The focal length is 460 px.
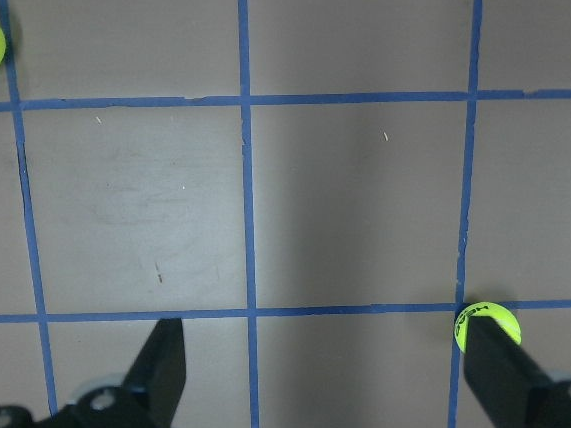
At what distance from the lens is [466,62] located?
49.6 centimetres

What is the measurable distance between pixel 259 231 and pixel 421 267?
18.7cm

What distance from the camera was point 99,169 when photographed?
500 millimetres

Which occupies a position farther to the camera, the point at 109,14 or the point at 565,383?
the point at 109,14

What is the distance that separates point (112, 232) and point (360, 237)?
0.899 feet

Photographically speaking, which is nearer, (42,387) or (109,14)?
(109,14)

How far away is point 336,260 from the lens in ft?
1.704

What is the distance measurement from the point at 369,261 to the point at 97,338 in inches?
12.60

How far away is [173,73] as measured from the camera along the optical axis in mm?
489

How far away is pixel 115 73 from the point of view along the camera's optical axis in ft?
1.599

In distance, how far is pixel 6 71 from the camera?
0.484 m

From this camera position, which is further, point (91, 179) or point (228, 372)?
point (228, 372)

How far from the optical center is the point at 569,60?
0.499 m

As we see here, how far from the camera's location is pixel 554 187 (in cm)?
51.5

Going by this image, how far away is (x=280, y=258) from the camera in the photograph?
51.8 centimetres

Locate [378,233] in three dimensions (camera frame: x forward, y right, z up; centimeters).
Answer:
(51.6, 10.4, -2.2)

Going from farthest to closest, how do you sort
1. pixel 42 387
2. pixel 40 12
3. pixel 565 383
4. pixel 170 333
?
pixel 42 387, pixel 40 12, pixel 170 333, pixel 565 383

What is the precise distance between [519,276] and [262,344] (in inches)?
11.91

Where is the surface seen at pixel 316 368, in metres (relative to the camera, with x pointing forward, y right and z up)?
(0.536, 0.036, -0.179)

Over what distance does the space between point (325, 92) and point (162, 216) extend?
22.2 cm

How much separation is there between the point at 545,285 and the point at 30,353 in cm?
59.2

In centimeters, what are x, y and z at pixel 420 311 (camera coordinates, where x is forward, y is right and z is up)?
(53.0, 15.4, -11.1)

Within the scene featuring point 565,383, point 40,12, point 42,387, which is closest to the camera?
point 565,383
